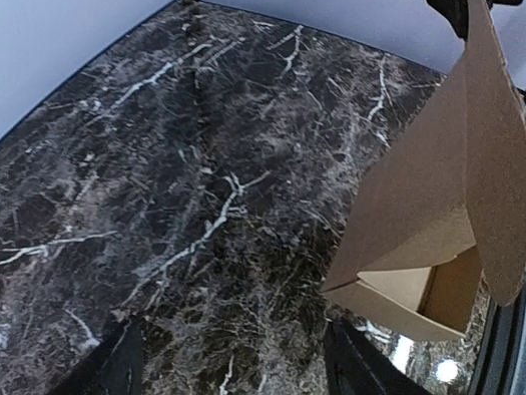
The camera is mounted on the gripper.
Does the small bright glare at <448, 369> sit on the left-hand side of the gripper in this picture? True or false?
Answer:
False.
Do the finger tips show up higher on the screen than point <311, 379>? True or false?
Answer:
True.
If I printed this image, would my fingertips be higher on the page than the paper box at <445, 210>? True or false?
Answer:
False.
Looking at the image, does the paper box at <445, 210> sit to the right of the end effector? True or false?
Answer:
True.
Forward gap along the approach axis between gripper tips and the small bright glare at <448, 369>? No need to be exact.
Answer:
About 8 cm.
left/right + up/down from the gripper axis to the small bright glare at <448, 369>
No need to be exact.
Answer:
22 cm to the right / 21 cm down.
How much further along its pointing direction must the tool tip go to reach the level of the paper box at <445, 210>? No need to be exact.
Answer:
About 4 cm.
